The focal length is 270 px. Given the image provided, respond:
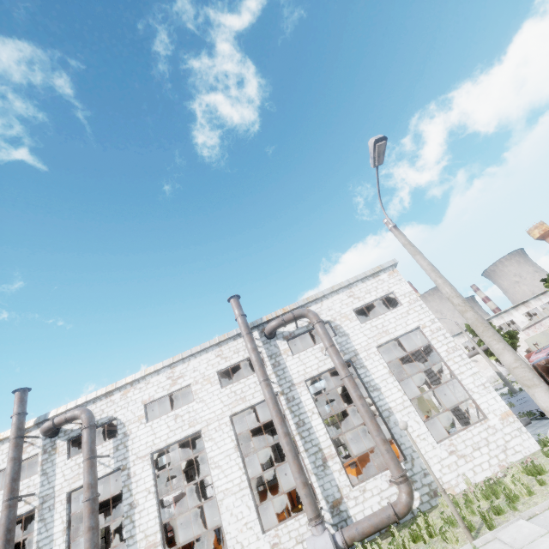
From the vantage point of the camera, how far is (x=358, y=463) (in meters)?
15.4

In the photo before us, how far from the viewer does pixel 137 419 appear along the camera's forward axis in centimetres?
1547

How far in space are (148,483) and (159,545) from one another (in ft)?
8.21

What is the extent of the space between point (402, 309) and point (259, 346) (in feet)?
29.3

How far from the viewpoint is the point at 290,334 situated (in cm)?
1672

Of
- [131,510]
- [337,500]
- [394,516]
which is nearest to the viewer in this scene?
[394,516]

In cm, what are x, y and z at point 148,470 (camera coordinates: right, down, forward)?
(-647, 1009, 1412)

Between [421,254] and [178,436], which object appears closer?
[421,254]

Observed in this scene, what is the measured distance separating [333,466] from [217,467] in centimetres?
573

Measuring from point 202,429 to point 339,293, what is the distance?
438 inches

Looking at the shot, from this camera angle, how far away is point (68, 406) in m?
16.2

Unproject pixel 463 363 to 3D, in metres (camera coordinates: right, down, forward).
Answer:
(10.05, 4.72, 14.59)

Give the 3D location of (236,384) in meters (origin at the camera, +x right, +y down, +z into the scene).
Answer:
(-2.18, 6.30, 15.69)

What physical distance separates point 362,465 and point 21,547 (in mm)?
36622

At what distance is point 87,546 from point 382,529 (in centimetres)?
1254

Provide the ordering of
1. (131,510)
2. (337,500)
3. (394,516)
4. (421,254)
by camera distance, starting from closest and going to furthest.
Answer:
(421,254) < (394,516) < (337,500) < (131,510)

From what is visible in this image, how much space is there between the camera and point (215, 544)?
1548cm

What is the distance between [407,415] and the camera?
13742 mm

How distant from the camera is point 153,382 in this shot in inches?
647

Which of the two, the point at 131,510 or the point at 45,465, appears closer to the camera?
the point at 131,510

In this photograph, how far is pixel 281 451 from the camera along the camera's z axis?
29.2 m

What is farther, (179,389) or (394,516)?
(179,389)

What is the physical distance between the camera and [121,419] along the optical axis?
15.6 m
